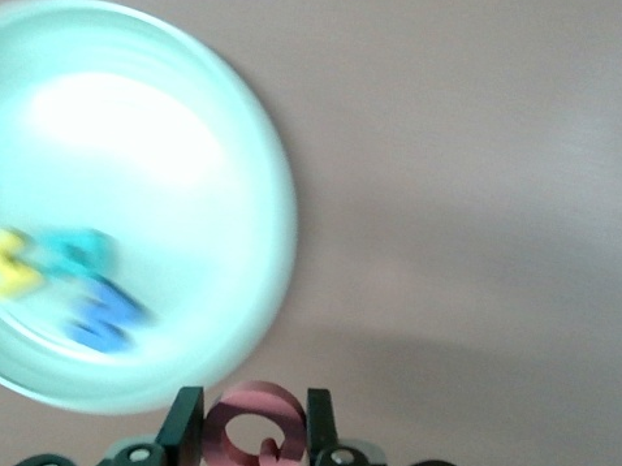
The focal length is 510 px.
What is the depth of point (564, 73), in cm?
24.3
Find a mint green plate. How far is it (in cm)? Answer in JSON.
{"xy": [60, 112], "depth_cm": 25.6}
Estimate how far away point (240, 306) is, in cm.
25.3
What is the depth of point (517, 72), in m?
0.24
